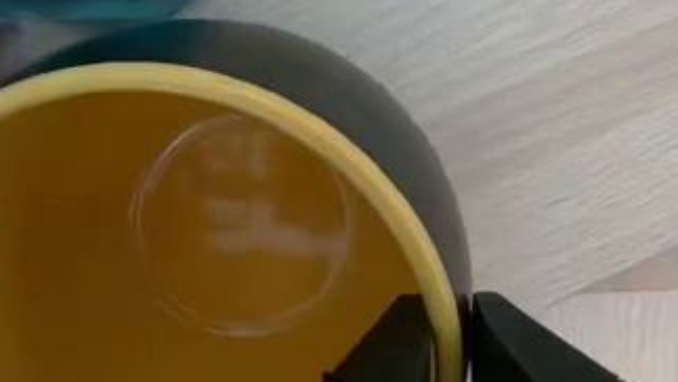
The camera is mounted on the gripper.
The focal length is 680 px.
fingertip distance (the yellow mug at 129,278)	0.088 m
